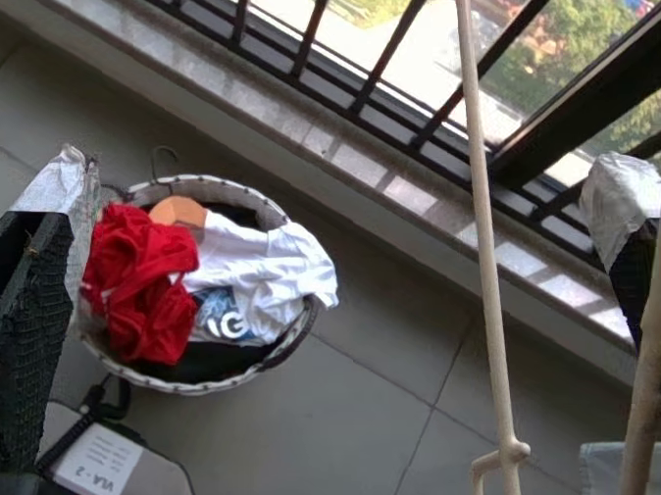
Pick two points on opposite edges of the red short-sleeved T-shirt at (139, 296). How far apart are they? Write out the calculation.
True size ~ 20.5 cm
Endpoints: (124, 360), (157, 222)
Size in the image = sqrt((157 - 124)**2 + (360 - 222)**2) = 142 px
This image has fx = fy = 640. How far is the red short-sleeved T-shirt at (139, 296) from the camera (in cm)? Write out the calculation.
Depth = focal length * true size / size in the image = 640 * 20.5 / 142 = 92.4 cm
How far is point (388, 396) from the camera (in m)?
1.306
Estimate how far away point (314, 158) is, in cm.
117.8
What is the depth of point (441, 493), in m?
1.266
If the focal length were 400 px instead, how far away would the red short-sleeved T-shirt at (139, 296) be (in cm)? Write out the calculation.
Depth = focal length * true size / size in the image = 400 * 20.5 / 142 = 57.7 cm
